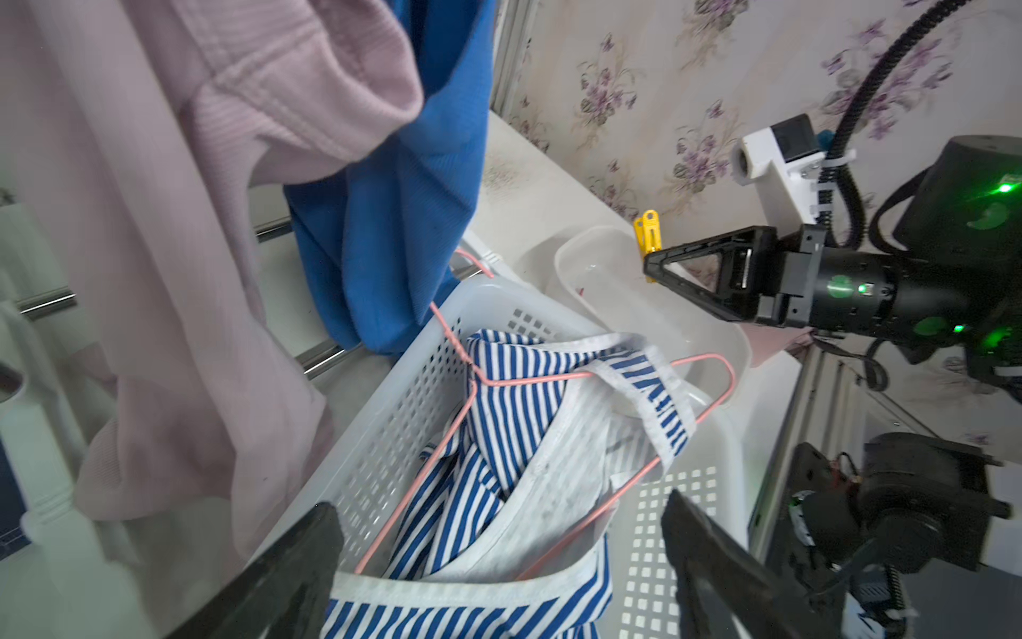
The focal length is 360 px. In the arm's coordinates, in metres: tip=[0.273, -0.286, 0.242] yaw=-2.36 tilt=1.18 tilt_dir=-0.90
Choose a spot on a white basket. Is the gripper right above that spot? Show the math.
White basket: at (363, 475)
Spot straight below the gripper: (436, 581)
Error right in the picture ≈ -0.053 m
Error up in the picture ≈ 0.051 m
Picture right, in the arm's axes = (cos(yaw), sin(yaw)) = (cos(-2.36), sin(-2.36)) = (-0.710, -0.704)
Picture up, in the arm's axes = (-sin(yaw), cos(yaw)) = (0.704, -0.710)
Move = error right × picture right + error up × picture up = -0.053 × (-0.710, -0.704) + 0.051 × (0.704, -0.710) = (0.074, 0.001) m
Target = tip + move = (0.273, -0.286) + (0.074, 0.001) = (0.347, -0.285) m
Length of the move = √(0.074² + 0.001²) = 0.074 m
Lined up (within 0.02 m)? 0.074 ≥ 0.02, so no
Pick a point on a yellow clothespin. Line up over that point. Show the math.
Yellow clothespin: at (647, 222)
Spot straight below the gripper: (436, 581)
Error right in the picture ≈ 0.130 m
Error up in the picture ≈ 0.218 m
Picture right, in the arm's axes = (cos(yaw), sin(yaw)) = (cos(-2.36), sin(-2.36)) = (-0.710, -0.704)
Picture up, in the arm's axes = (-sin(yaw), cos(yaw)) = (0.704, -0.710)
Move = error right × picture right + error up × picture up = 0.130 × (-0.710, -0.704) + 0.218 × (0.704, -0.710) = (0.061, -0.246) m
Target = tip + move = (0.273, -0.286) + (0.061, -0.246) = (0.334, -0.532) m
Length of the move = √(0.061² + (-0.246)²) = 0.253 m
Already lined up (within 0.02 m)? 0.253 ≥ 0.02, so no
